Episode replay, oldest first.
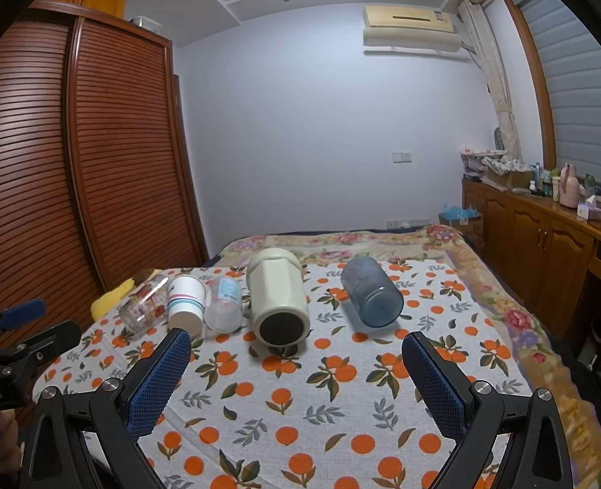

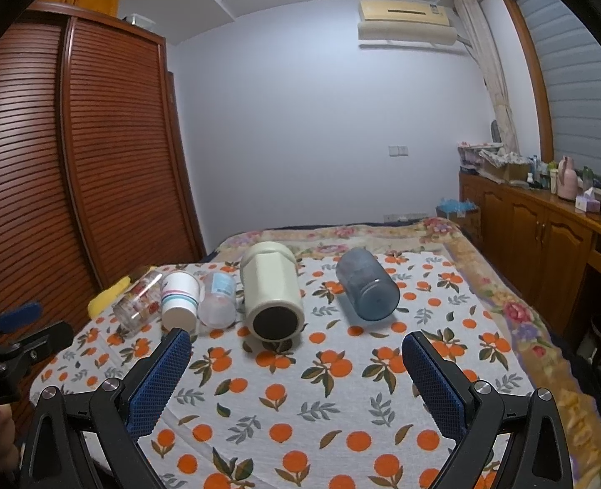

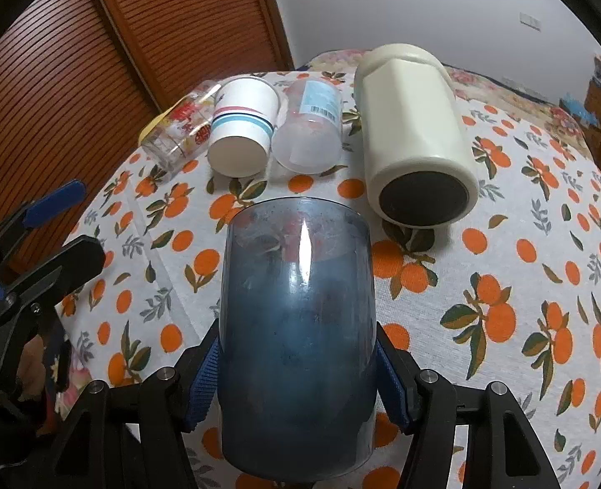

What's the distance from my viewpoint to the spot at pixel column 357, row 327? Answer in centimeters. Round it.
8 centimeters
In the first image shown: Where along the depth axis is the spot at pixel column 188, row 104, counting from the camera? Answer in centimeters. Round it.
213 centimeters
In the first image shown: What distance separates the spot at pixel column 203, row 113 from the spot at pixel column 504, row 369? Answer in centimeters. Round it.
269 centimeters
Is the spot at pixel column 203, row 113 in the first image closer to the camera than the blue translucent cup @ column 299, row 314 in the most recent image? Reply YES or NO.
NO
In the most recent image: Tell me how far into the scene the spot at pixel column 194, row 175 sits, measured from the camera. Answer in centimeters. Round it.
24 centimeters
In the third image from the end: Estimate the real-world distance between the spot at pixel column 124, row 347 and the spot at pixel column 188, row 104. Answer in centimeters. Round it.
255 centimeters
